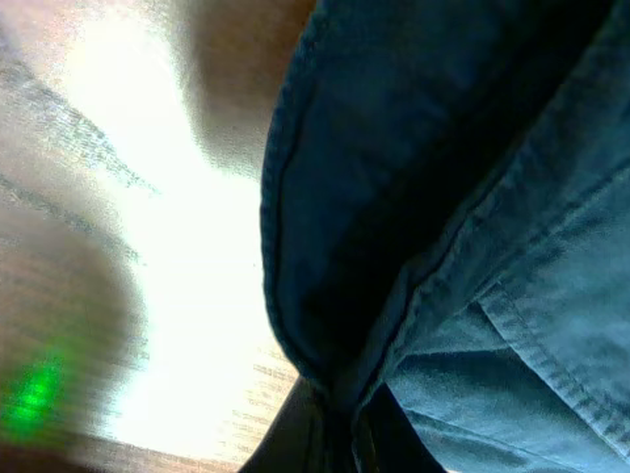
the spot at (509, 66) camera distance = 8.7 centimetres
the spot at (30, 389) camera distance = 13.3 centimetres
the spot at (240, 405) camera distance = 14.7 centimetres
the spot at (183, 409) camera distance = 14.5 centimetres
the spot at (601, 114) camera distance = 9.3 centimetres
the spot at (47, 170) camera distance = 9.5 centimetres
